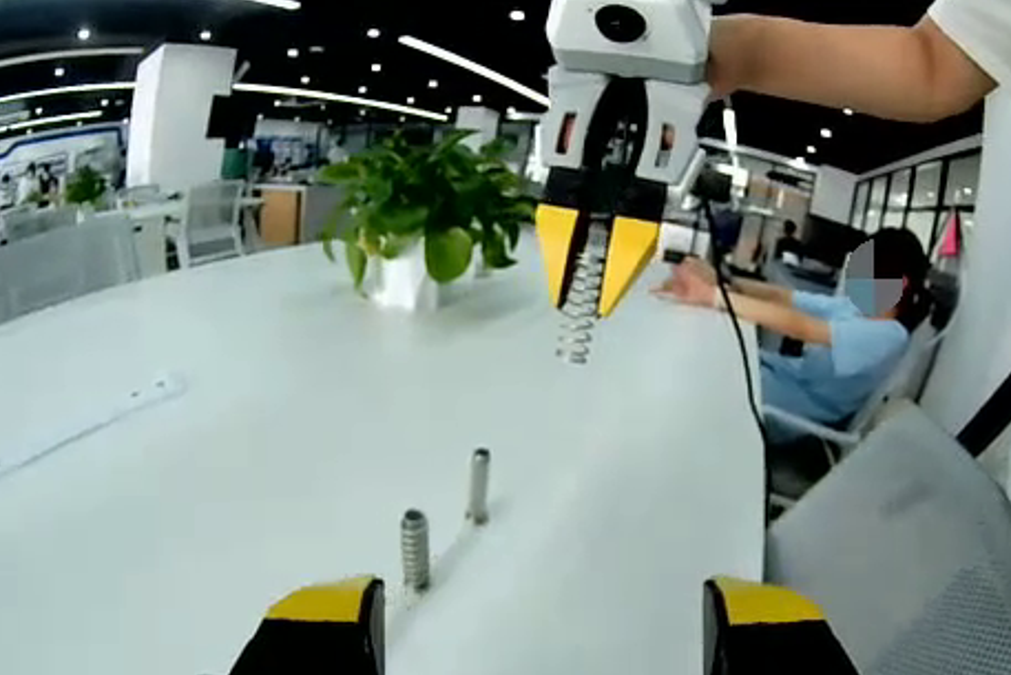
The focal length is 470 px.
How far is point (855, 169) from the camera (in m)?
4.749
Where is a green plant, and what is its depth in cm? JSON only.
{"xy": [452, 195], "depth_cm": 63.5}
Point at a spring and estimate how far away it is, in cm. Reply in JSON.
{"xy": [580, 308], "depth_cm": 21.3}
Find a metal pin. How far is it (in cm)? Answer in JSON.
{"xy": [412, 527], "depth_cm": 23.4}
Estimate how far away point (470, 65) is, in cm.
495.5
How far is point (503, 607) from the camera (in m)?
0.255
